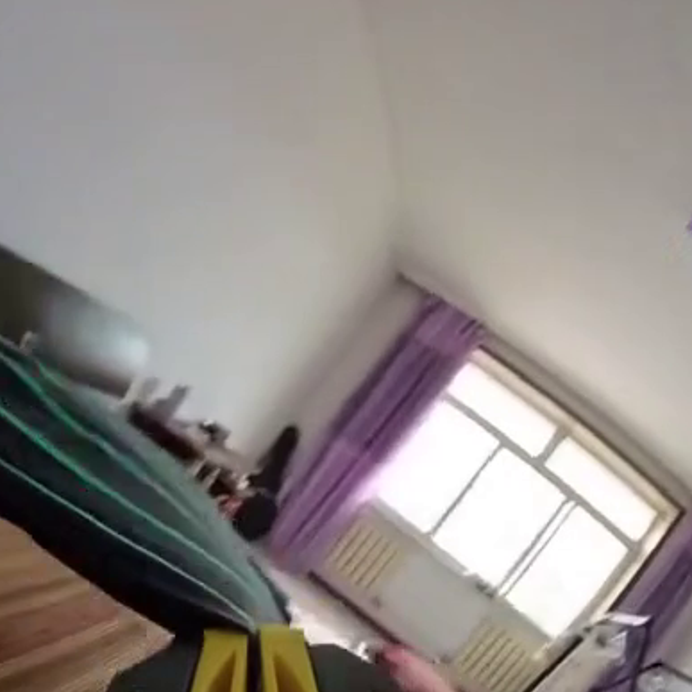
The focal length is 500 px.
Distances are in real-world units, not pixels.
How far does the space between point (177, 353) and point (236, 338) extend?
0.57 m

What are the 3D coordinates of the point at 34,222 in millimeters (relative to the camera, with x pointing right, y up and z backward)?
(-1067, 537, -1667)

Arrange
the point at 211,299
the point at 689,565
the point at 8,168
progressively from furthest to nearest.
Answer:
the point at 689,565
the point at 211,299
the point at 8,168

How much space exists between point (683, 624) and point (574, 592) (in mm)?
1190

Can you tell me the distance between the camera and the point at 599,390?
4426mm

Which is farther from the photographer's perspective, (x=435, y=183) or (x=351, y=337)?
(x=351, y=337)

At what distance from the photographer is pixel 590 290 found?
354.3cm

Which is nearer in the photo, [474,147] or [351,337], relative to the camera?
[474,147]

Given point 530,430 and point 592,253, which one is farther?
point 530,430

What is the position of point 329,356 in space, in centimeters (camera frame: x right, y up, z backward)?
(-14.6, -9.8, -490.7)

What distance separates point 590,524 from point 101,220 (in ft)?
15.27

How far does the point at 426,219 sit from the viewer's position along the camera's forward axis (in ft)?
13.91

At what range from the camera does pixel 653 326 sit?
3296 millimetres

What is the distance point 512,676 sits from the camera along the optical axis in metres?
3.98

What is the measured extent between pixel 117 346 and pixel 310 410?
2.79 metres

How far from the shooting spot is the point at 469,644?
4.12 m

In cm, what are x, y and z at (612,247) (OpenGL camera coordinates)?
(162.2, 71.5, -306.3)

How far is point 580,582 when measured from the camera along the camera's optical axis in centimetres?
426.7

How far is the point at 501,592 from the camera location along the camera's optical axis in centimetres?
428.7

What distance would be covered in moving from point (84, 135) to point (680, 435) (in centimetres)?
453.8

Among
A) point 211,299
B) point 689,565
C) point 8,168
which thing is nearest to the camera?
point 8,168

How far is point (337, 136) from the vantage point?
126.52 inches

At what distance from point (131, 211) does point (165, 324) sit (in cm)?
71.3
